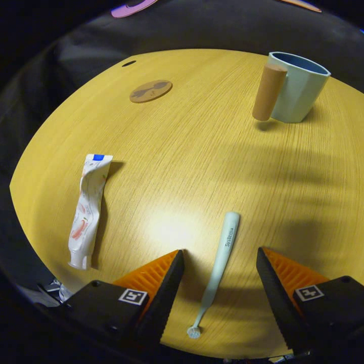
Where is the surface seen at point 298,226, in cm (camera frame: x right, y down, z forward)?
(11.2, 5.1, 12.3)

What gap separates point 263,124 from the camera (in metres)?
0.178

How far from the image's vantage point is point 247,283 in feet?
0.380

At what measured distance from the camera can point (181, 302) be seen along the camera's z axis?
0.123m

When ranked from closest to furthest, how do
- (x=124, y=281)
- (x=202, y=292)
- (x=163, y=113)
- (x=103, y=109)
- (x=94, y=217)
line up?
1. (x=124, y=281)
2. (x=202, y=292)
3. (x=94, y=217)
4. (x=163, y=113)
5. (x=103, y=109)

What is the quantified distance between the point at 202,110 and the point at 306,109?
0.465ft

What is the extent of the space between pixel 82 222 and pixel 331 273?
28.9cm

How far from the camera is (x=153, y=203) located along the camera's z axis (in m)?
0.169

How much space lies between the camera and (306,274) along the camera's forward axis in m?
0.068

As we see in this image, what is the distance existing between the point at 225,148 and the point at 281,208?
0.313 feet

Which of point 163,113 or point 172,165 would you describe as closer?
point 172,165

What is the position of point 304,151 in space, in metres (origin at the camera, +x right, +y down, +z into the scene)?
(0.145, -0.044, 0.151)

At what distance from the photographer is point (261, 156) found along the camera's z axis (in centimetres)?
16.1

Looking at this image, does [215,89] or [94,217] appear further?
[215,89]

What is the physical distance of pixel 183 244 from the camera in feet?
0.478

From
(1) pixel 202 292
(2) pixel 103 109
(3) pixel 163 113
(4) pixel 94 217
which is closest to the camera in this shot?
(1) pixel 202 292

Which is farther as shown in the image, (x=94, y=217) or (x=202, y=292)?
(x=94, y=217)

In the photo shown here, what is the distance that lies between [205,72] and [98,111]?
23.3 cm

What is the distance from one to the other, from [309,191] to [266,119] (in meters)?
0.104

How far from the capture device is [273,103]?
5.16 inches

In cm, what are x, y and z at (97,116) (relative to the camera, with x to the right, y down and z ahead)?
(-17.8, -14.6, 26.8)

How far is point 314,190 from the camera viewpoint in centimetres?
13.1

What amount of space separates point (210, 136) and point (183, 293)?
0.202 meters
